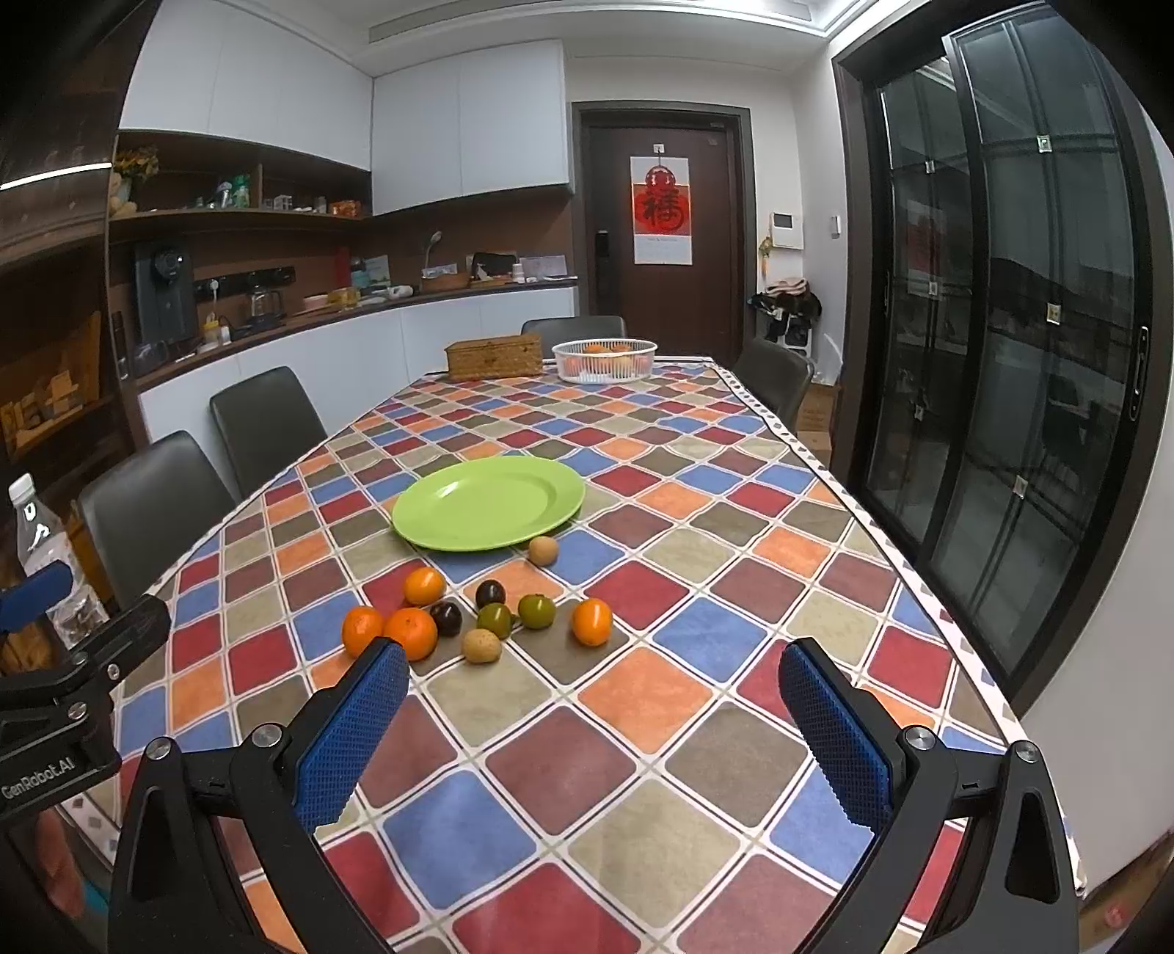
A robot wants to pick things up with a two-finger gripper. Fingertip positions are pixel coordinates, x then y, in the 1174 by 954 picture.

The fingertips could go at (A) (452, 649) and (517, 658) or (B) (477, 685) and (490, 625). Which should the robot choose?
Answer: A

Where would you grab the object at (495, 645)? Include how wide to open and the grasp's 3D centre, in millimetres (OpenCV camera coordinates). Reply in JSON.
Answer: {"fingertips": [[444, 656], [525, 649]], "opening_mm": 59, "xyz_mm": [-77, 104, 300]}

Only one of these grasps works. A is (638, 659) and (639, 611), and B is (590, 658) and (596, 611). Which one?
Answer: B

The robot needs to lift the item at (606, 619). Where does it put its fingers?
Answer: [[558, 635], [625, 630]]

